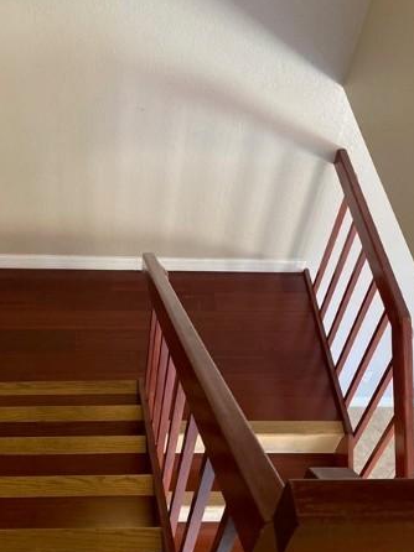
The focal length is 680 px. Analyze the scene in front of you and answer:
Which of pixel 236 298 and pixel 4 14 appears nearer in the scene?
pixel 4 14

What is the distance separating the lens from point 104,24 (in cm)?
264

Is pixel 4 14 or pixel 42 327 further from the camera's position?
pixel 42 327

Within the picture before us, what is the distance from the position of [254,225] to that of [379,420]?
77.1 inches

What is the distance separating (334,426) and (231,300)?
863mm

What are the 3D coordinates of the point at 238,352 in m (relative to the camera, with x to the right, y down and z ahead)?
(0.16, 0.39, 3.48)

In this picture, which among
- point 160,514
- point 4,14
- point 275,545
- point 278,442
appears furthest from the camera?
point 278,442

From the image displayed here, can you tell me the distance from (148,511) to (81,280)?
1882mm

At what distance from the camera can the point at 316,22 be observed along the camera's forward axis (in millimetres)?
2741

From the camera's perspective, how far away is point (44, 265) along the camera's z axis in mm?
3651

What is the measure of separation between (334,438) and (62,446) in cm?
146

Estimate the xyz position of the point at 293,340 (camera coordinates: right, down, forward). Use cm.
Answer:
(44, 34, 357)

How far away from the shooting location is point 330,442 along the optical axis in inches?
128

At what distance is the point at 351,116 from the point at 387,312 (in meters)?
0.94

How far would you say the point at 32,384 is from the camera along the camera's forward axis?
9.91ft

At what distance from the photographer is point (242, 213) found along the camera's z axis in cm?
351

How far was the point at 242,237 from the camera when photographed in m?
3.64

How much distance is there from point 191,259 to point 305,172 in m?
0.79

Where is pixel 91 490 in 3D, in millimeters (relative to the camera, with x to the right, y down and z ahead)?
(-344, 637, 2006)

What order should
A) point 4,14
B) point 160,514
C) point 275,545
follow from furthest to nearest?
point 4,14, point 160,514, point 275,545

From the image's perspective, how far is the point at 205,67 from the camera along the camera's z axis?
2.83 m

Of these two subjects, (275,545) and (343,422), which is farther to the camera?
(343,422)

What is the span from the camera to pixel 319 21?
2.74 m
